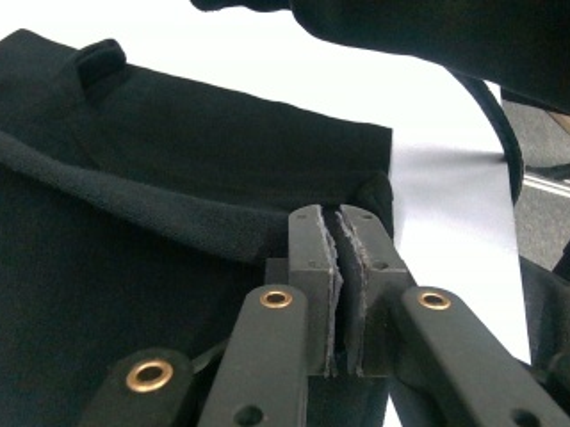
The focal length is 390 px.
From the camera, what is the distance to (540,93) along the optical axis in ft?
0.58

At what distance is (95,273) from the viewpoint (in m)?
0.20

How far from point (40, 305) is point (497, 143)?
319 mm

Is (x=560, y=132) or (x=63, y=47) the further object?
(x=560, y=132)

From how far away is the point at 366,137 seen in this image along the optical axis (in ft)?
0.91

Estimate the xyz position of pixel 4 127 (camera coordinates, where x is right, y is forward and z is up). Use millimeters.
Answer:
(-177, 245, 55)

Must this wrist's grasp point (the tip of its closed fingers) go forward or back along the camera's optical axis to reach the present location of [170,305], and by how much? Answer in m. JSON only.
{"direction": "forward", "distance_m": 0.080}

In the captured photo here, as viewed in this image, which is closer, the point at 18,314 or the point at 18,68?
the point at 18,314

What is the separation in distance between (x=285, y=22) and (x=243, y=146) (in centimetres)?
19.7

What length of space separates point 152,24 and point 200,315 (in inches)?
11.54

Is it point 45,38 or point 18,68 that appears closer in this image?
point 18,68

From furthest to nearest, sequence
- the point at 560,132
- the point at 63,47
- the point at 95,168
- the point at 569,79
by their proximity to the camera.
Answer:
the point at 560,132
the point at 63,47
the point at 95,168
the point at 569,79

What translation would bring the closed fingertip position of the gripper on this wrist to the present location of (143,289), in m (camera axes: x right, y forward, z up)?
(-0.085, 0.084, -0.032)

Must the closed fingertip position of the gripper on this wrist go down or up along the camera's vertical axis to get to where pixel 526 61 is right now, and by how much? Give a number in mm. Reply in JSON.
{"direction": "up", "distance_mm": 75}

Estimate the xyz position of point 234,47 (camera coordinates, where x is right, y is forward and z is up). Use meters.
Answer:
(-0.046, 0.347, 0.150)

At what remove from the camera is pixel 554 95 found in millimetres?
175

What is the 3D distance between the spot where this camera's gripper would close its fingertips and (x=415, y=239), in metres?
0.13

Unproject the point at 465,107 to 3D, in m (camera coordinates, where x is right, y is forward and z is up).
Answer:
(0.154, 0.322, 0.090)

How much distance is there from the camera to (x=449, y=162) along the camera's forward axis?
27.4 centimetres

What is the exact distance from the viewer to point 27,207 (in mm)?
213

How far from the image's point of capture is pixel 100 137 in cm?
25.1

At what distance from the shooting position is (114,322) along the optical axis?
7.31 inches

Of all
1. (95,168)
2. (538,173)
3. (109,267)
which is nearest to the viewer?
(109,267)

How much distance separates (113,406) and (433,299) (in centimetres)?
5.7

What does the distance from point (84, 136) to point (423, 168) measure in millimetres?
227

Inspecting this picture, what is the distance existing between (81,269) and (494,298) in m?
0.22

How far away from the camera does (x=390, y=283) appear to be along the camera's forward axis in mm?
83
